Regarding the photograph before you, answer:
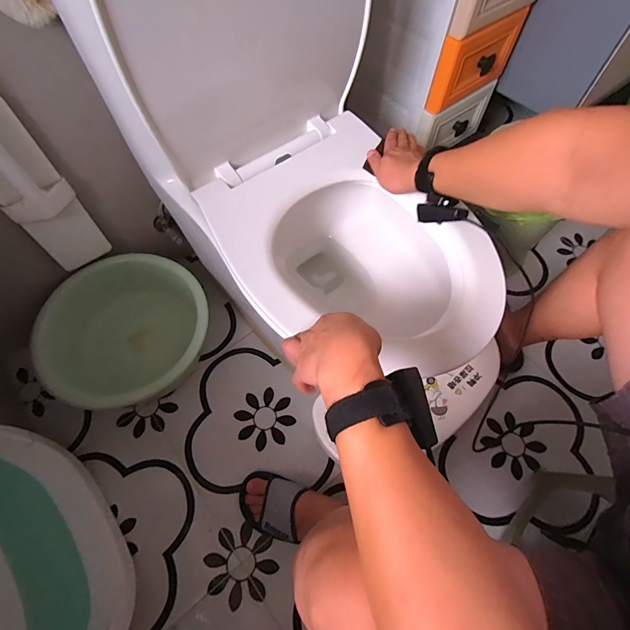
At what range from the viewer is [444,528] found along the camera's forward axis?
0.727 ft

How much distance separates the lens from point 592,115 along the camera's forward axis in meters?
0.300

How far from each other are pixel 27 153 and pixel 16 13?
0.695 ft

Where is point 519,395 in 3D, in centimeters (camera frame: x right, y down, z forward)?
(49.1, 19.3, 86.3)

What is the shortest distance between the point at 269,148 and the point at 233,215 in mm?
176

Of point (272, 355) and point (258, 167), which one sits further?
point (272, 355)

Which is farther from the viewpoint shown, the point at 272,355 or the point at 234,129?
the point at 272,355

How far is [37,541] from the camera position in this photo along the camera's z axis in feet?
2.227

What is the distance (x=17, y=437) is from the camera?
676 mm

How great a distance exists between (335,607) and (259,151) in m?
0.644

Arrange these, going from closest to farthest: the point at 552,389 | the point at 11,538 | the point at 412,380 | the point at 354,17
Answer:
the point at 412,380 → the point at 354,17 → the point at 11,538 → the point at 552,389

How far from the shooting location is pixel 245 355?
907mm

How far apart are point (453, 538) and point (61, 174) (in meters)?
0.823

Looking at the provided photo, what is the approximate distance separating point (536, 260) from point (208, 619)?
3.828 feet

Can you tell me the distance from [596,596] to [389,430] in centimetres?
23.8

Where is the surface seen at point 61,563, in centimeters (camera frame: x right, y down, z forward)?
(-47.7, 46.6, 67.5)

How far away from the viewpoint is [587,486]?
597 millimetres

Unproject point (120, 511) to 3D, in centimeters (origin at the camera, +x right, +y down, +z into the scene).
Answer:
(-40.5, 41.0, 74.9)

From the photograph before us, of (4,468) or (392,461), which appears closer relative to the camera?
(392,461)

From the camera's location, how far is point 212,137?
578mm

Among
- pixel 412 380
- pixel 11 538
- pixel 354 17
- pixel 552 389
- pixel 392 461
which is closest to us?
pixel 392 461

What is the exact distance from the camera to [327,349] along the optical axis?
31.8 centimetres

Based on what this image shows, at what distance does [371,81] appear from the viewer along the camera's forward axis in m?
0.903
